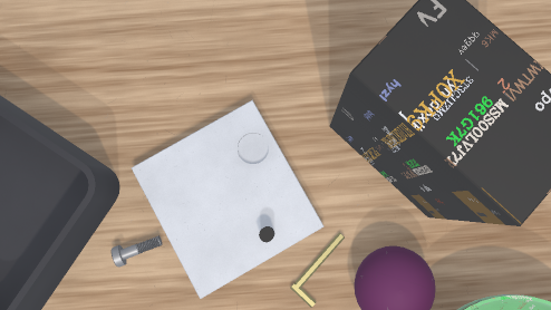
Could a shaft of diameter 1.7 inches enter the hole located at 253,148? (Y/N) N.
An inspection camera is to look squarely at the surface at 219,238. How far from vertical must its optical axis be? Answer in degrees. Around 0 degrees.
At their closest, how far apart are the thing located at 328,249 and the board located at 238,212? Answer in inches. Around 0.5 inches.
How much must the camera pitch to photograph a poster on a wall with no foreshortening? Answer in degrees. Around 85 degrees.
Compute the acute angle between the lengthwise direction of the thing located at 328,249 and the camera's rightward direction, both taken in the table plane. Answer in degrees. Around 47 degrees.
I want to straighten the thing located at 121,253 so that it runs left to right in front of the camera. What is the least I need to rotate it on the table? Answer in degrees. Around 20 degrees.
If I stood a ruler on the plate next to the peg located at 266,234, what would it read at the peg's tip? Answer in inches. Around 0.7 inches.
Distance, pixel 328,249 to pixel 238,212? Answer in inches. Around 2.8 inches.
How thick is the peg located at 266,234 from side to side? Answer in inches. Around 0.4 inches.
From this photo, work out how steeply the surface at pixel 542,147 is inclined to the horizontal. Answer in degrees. Around 0 degrees.
